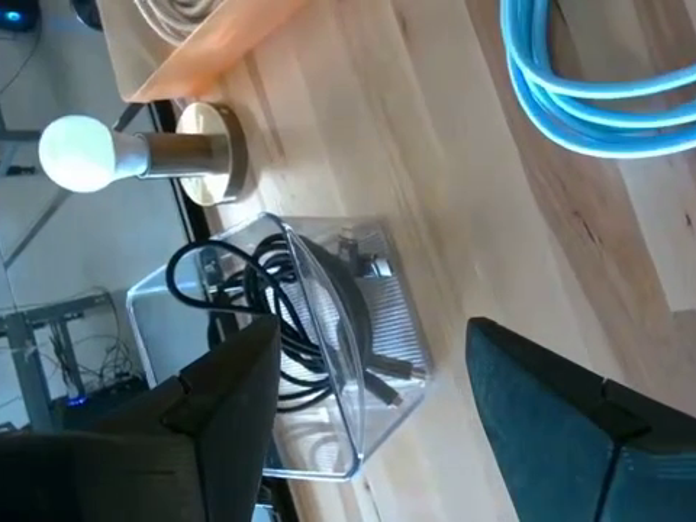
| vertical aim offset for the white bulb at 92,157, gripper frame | 1.1 cm up |
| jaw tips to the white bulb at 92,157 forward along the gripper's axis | 26.7 cm |
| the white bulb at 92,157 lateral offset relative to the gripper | 19.7 cm to the left |
